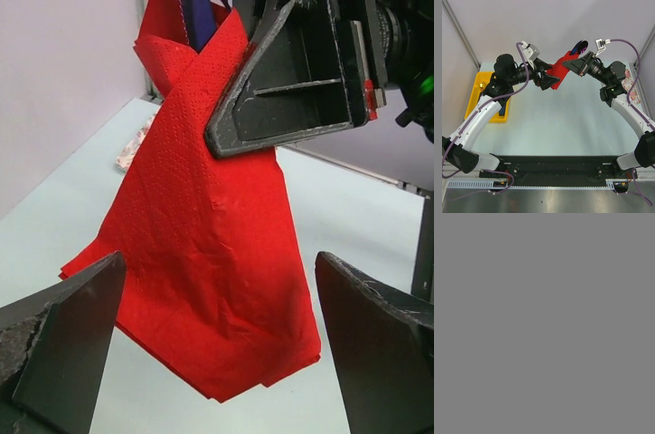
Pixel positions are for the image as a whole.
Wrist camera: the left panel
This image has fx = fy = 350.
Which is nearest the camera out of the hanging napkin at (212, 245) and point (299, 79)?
hanging napkin at (212, 245)
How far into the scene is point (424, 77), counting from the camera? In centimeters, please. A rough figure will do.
24
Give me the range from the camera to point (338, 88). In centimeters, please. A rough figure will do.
17
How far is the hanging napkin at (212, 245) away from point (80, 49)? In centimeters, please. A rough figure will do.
66
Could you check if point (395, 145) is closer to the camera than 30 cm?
nope
